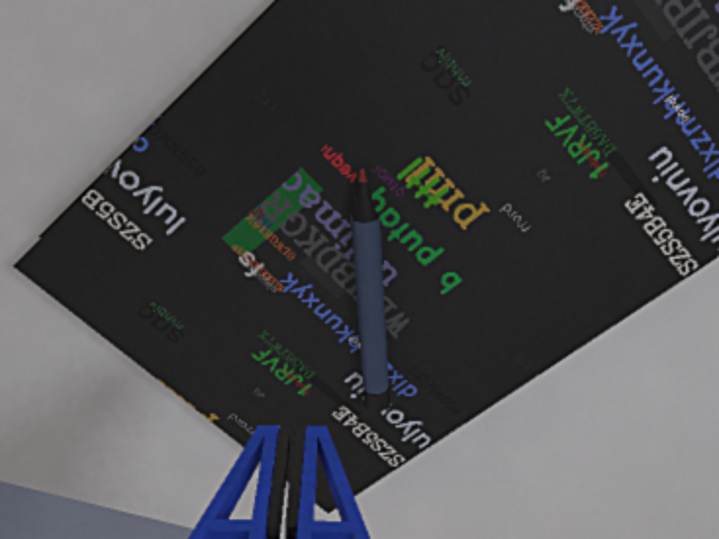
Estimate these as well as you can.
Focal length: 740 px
Q: In this picture, how far from the camera is the book seen at [482, 149]? Use millimetres. Use a full sentence.
A: Along the camera's viewing axis, the book seen at [482, 149] is 226 millimeters out.
Q: What distance is the surface at [659, 453] from the camera at? Use millimetres. Use a full sentence.
A: The surface at [659, 453] is at a depth of 315 millimeters.
Q: the surface at [678, 371] further from lens than the surface at [494, 220]
Reply YES or NO.
A: YES
Q: Report the depth value at the surface at [375, 48]. Use millimetres. Use a full sentence.
A: Measured from the camera, the surface at [375, 48] is 212 millimeters away.
Q: Depth to the pen seen at [371, 298], please. Use millimetres. Use a full sentence.
A: In camera coordinates, the pen seen at [371, 298] has a depth of 242 millimeters.
Q: How far back from the lens is the surface at [461, 157]? Use millimetres. Use a full sentence.
A: The surface at [461, 157] appears at a camera distance of 227 millimeters.
